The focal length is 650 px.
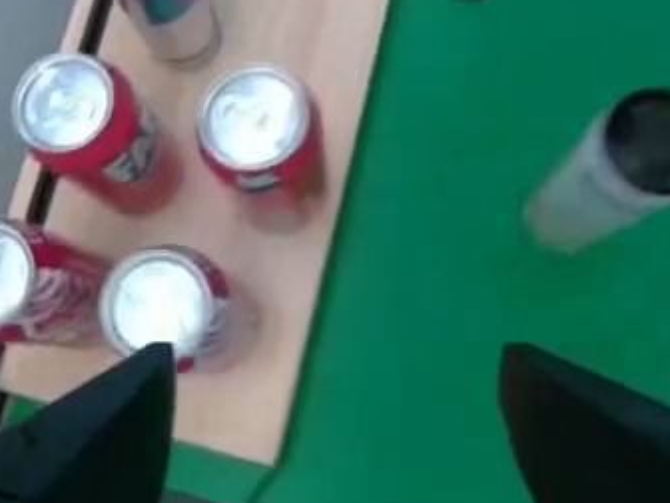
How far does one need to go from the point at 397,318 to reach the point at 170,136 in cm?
20.3

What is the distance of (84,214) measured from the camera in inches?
17.15

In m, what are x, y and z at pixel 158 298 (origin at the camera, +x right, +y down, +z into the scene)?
(-0.083, 0.022, 0.296)

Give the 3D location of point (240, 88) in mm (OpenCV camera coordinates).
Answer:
(-47, -79, 314)

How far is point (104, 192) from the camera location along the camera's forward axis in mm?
359

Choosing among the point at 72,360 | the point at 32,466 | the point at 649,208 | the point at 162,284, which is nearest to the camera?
the point at 32,466

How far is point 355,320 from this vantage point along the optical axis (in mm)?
460

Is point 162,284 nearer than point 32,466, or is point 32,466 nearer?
point 32,466

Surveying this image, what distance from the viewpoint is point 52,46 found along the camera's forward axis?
4.496ft

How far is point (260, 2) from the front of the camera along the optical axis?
46.1 centimetres

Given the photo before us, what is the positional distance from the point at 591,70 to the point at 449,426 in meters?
0.276

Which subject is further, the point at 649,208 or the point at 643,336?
the point at 643,336

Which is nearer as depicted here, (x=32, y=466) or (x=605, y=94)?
(x=32, y=466)

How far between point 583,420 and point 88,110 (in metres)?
0.291

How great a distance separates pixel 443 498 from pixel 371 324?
0.124 m

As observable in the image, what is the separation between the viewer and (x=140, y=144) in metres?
0.342

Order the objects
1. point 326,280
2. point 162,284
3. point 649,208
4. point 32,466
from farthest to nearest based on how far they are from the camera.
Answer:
point 326,280 → point 649,208 → point 162,284 → point 32,466

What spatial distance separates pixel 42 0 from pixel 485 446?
140.2 centimetres

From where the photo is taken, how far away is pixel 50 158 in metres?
0.316

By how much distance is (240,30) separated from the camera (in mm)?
458

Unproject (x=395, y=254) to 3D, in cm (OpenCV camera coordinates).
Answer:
(4.2, 0.2, 46.8)

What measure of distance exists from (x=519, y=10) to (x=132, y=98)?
313 mm

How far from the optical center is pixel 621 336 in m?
0.451
